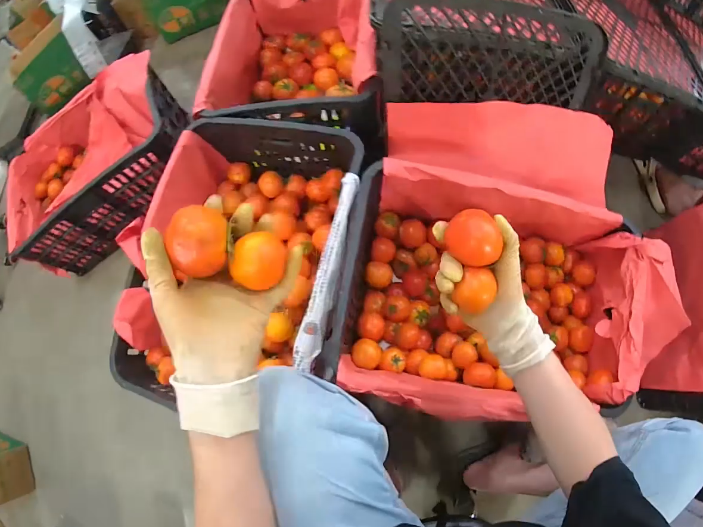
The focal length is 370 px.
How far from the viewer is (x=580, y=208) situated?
527 mm

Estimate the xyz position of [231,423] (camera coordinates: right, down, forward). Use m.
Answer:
(-0.088, 0.112, 0.237)

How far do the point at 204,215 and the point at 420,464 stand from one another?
2.147ft

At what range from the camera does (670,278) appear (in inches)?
18.78

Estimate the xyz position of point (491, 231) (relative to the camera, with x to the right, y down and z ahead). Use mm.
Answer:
(137, -34, 344)

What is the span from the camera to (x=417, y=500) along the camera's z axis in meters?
0.656

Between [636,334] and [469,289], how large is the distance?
0.353 metres

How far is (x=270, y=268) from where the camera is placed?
11.15 inches

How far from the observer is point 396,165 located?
0.547 meters

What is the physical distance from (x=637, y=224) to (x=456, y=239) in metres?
0.720

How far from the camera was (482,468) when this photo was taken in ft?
1.968

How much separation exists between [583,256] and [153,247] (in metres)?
0.742

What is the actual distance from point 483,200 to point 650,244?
1.032ft

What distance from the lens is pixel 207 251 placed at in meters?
0.252

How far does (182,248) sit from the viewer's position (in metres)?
0.248

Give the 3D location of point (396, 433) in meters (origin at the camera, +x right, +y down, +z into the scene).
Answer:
(0.090, 0.341, 0.680)

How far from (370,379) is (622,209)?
2.634 ft

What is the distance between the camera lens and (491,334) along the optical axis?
37.7cm
